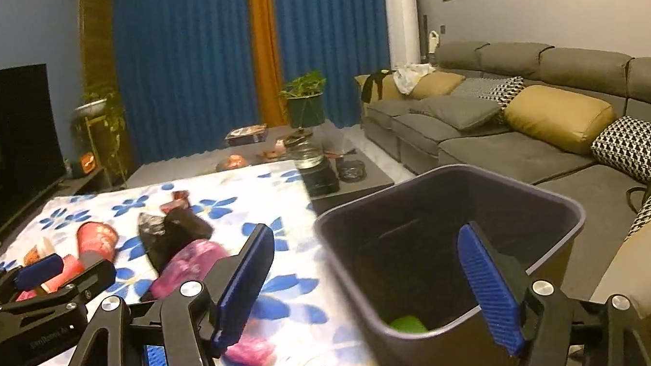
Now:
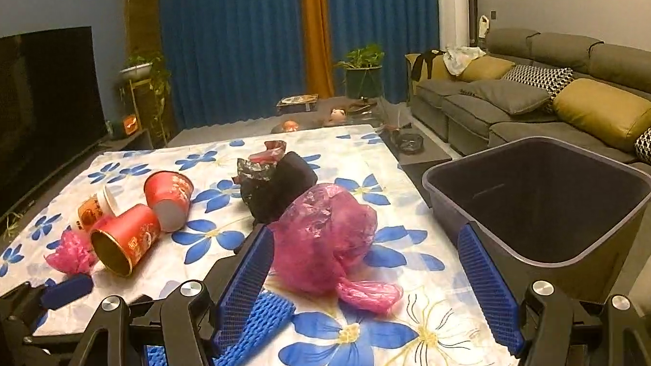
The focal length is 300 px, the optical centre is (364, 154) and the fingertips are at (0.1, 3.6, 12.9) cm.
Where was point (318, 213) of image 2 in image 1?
[188, 271]
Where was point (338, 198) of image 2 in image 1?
[209, 255]
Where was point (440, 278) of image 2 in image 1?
[321, 332]
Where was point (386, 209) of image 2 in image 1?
[284, 255]
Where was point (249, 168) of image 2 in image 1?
[148, 223]
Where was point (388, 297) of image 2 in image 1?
[257, 352]
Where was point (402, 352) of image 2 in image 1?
out of view
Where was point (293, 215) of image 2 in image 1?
[170, 272]
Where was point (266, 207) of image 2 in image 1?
[163, 259]
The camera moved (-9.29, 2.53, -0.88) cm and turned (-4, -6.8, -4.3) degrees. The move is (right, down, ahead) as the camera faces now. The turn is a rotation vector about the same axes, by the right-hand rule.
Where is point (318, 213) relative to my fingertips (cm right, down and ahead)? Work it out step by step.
Match in image 1: (188, 271)
Lens distortion: too large to triangulate
Depth ~ 24.2 cm
Right of the camera ~ -3.8 cm
Down from the camera ~ 4.9 cm
Offset = (right, down, depth) - fingertips = (-3.8, 4.9, 24.2) - (0.1, 3.6, 12.9) = (-3.9, 1.3, 11.3) cm
Between the fingers? no
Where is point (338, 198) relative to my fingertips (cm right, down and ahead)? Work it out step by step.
Match in image 1: (209, 255)
Lens distortion: too large to triangulate
Depth ~ 25.2 cm
Right of the camera = (x - centre x) * depth / focal length = (338 - 364) * 25.2 / 300 = -2.2 cm
Down from the camera = (y - centre y) * depth / focal length = (198 - 154) * 25.2 / 300 = 3.7 cm
Offset = (right, down, depth) - fingertips = (-2.2, 3.7, 25.2) - (0.1, 3.6, 12.9) = (-2.3, 0.1, 12.3) cm
Between the fingers? no
